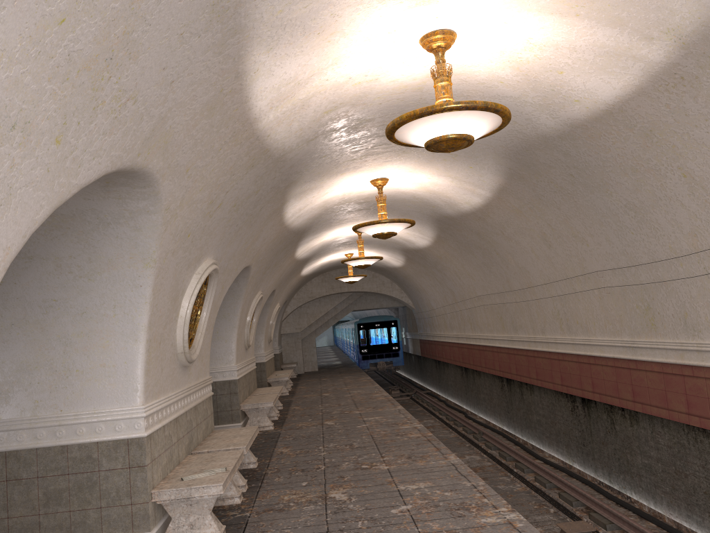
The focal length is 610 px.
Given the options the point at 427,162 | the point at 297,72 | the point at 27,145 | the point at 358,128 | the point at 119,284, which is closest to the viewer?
the point at 27,145

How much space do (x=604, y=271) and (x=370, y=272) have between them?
16170 mm

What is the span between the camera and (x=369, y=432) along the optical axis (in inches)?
392

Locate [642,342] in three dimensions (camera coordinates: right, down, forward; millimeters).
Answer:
(3603, 952, 7708)

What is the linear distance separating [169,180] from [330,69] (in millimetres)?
1626

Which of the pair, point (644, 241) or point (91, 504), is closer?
point (91, 504)

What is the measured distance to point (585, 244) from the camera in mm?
8335

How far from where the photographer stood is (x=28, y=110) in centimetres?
250

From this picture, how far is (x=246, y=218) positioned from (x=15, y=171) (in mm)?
4935

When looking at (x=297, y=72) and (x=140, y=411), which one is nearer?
(x=297, y=72)

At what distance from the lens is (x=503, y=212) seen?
385 inches

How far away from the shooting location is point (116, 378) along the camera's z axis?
524 centimetres

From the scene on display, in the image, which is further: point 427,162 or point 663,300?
point 427,162

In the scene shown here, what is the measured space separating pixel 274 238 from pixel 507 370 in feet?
20.6

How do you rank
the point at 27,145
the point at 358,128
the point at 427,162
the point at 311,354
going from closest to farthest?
the point at 27,145, the point at 358,128, the point at 427,162, the point at 311,354

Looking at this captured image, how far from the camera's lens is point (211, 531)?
5267mm

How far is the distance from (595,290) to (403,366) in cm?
2310

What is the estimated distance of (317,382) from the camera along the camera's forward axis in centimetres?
2022

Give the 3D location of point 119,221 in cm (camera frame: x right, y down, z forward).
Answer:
(-179, -35, 468)

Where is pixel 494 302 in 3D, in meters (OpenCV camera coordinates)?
(3.08, 0.81, 13.64)

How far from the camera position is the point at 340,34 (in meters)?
4.50

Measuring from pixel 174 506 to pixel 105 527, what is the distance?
0.56m

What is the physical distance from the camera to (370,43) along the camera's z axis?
191 inches
